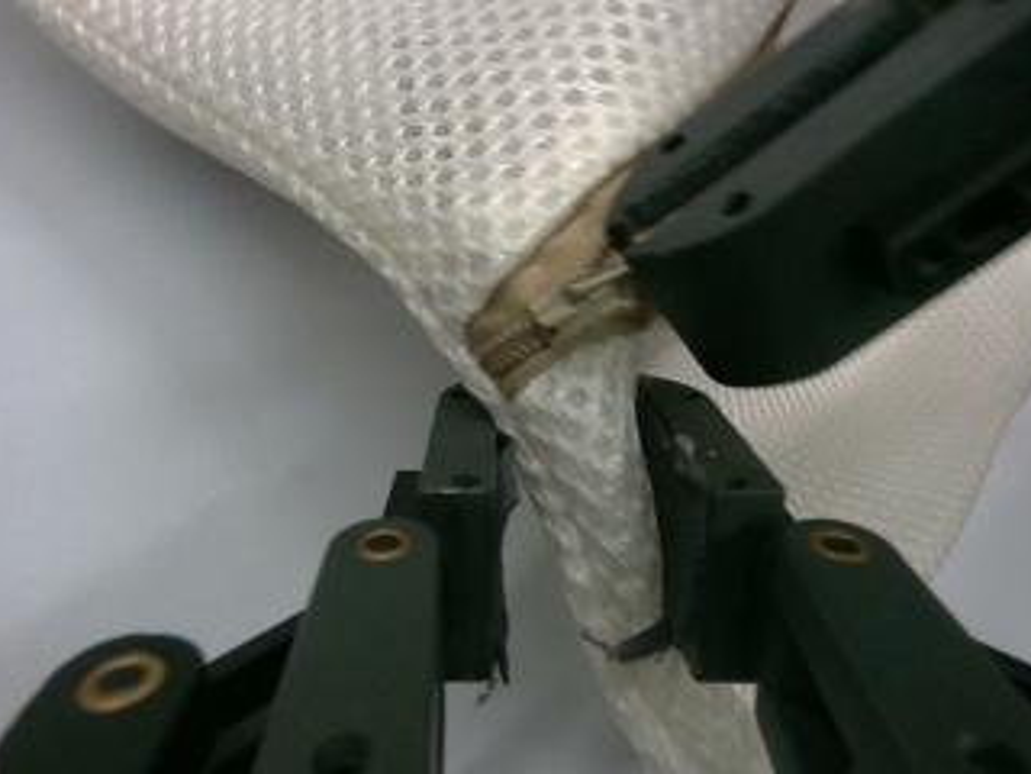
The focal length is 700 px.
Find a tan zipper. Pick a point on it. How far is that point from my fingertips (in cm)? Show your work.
Where the fingertips would meet: pixel (572, 434), depth ~ 11.4 cm
Tan zipper: pixel (565, 301), depth ~ 7.9 cm
Forward = object depth - fingertip depth = 7.9 - 11.4 = -3.5 cm
Right of the fingertips ~ -0.4 cm
Down from the fingertips ~ -1.7 cm
Straight-line distance = sqrt(forward**2 + right**2 + down**2) = sqrt((-3.5)**2 + (-0.4)**2 + (-1.7)**2) = 3.9 cm
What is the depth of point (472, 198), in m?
0.083
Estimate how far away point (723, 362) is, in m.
0.077
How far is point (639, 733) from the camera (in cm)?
9.1
